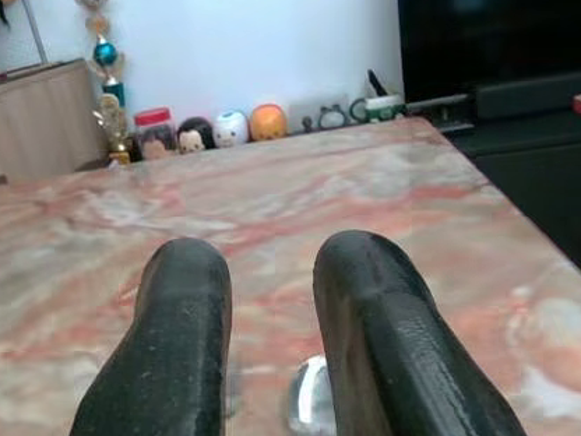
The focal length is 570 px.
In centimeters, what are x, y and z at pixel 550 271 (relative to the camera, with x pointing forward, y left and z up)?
(42.1, -18.4, -3.9)

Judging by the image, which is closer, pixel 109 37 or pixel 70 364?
pixel 70 364

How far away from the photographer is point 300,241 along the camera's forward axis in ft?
1.79

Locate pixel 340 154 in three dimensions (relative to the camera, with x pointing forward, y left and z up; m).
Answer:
(0.812, -0.068, 0.089)

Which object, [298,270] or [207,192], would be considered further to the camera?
[207,192]

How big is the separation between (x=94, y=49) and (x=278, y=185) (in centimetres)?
107.9

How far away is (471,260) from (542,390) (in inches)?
6.33

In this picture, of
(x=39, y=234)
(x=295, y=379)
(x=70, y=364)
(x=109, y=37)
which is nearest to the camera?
(x=295, y=379)

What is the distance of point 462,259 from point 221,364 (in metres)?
0.41

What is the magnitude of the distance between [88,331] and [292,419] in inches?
8.43

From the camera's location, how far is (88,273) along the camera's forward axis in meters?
0.55

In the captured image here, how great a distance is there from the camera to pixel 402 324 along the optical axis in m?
0.07

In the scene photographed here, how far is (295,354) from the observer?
0.37 meters

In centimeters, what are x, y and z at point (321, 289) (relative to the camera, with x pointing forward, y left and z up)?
(10.4, -0.6, -1.3)

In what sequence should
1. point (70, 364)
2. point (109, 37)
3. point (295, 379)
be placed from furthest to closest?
point (109, 37)
point (70, 364)
point (295, 379)

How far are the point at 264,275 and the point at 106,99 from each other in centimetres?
121.0

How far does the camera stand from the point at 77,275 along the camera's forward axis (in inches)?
21.52

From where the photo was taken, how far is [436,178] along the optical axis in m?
0.66

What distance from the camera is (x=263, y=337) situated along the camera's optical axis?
1.288 ft

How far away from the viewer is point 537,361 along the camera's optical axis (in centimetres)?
32.9

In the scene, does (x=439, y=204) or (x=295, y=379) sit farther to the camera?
(x=439, y=204)

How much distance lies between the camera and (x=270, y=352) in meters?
0.37

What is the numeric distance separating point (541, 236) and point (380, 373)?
0.45 meters
